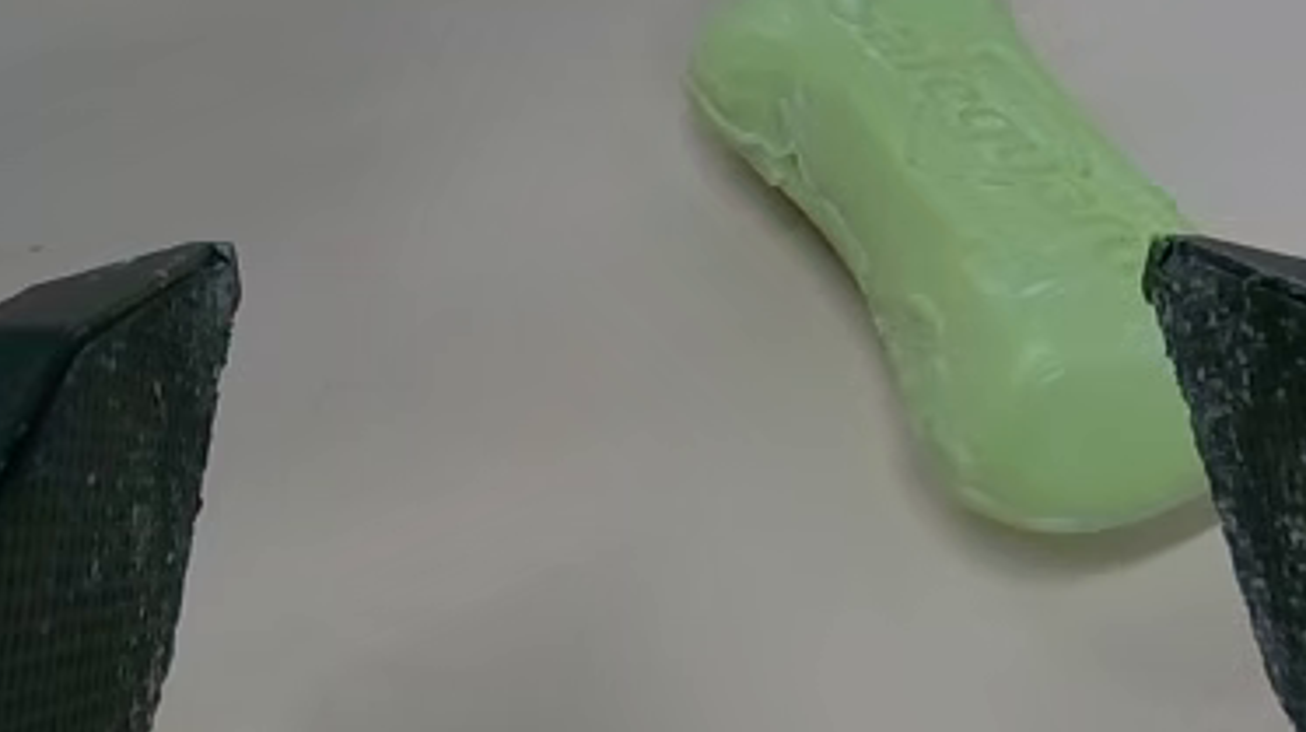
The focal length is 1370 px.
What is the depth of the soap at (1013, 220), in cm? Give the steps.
Actual size ≈ 3.7 cm
Opposite edges: (868, 318), (1118, 151)
Size in the image = √((1118 − 868)² + (318 − 151)²) = 301 px
Distance = focal length × actual size ÷ size in the image = 1370 × 3.7 ÷ 301 = 16.8 cm
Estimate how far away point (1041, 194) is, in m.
0.158
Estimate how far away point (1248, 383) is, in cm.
8.9
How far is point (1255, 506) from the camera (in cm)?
8.8
